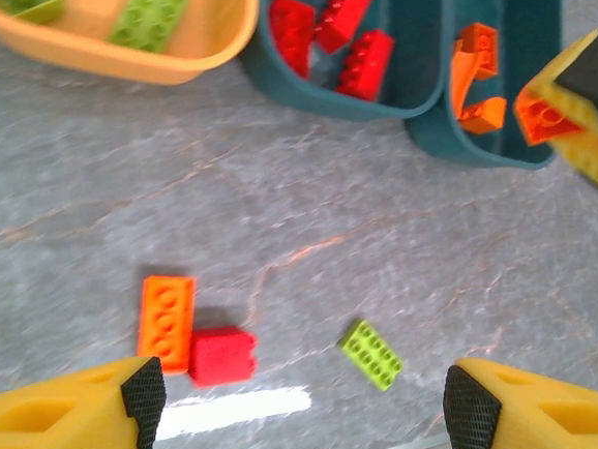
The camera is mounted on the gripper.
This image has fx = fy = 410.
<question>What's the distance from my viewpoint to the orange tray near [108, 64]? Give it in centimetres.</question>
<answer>~23.7 cm</answer>
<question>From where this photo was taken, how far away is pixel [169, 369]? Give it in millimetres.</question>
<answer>~271 mm</answer>
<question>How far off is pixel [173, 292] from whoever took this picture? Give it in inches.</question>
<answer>~10.8 in</answer>
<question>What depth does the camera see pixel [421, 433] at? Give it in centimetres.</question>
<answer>~39.0 cm</answer>
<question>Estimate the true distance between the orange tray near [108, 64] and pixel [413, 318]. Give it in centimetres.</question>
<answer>~32.6 cm</answer>
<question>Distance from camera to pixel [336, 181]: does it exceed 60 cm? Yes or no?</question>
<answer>no</answer>
